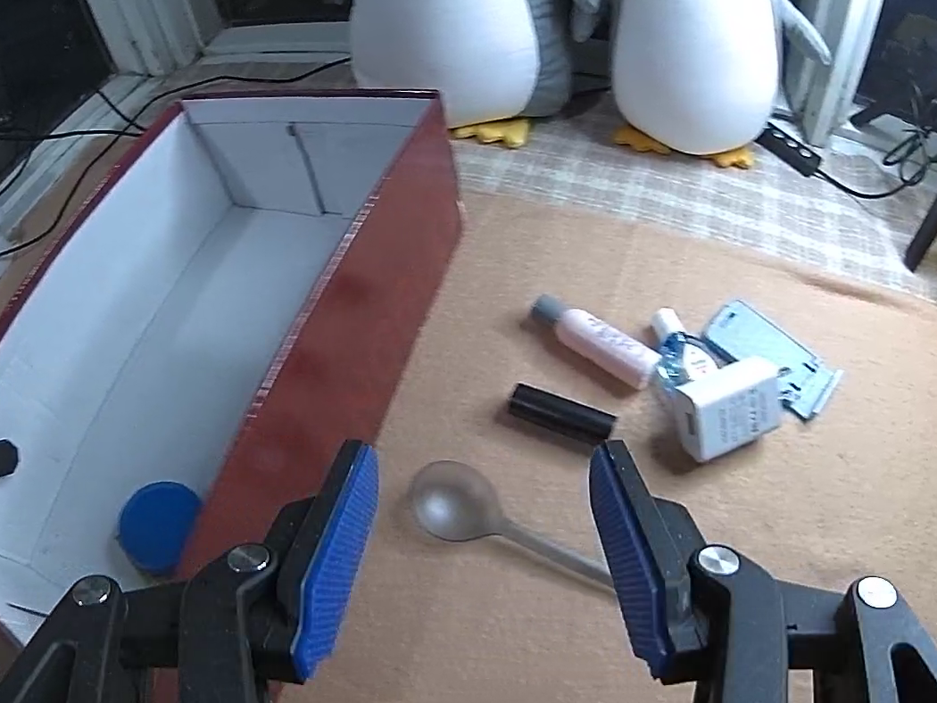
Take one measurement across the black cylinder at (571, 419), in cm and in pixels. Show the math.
True span ≈ 5.2 cm
Edges: (508, 397), (611, 434)
Apparent span = √((611 - 508)² + (434 - 397)²) = 109 px
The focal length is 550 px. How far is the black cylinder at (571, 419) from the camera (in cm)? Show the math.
Depth = focal length · true span / apparent span = 550 · 5.2 / 109 = 26.2 cm
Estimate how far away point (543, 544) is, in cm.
22.8
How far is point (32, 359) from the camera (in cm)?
23.0
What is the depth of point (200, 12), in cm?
54.3
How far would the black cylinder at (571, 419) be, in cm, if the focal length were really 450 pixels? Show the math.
Depth = focal length · true span / apparent span = 450 · 5.2 / 109 = 21.5 cm
